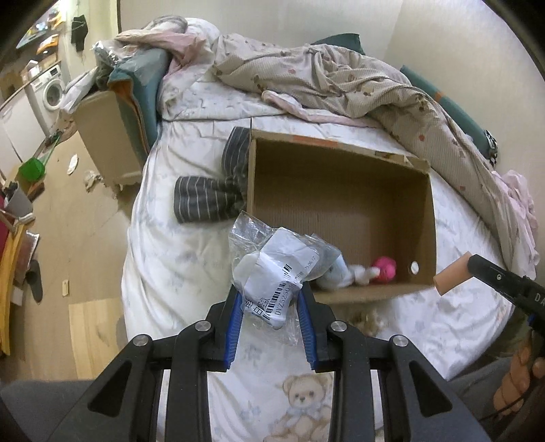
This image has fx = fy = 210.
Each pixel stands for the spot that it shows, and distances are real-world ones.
What's the length of the vector from the spot at pixel [359, 257] to the spot at pixel [295, 106]?
Answer: Approx. 20.3 inches
Of the spot at pixel [349, 211] and the spot at pixel [172, 70], is the latter farther from the camera?
Answer: Yes
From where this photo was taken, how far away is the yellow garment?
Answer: Not in view
Is the grey striped garment less than 21 inches out from the lens?
Answer: Yes
